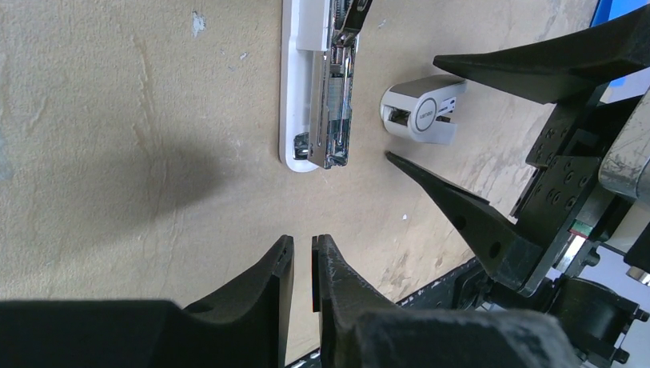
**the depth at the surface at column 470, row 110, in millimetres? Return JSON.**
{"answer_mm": 295}

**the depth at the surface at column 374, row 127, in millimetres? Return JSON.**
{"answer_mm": 224}

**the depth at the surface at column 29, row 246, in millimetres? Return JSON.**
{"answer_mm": 126}

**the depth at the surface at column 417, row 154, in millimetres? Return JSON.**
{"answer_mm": 267}

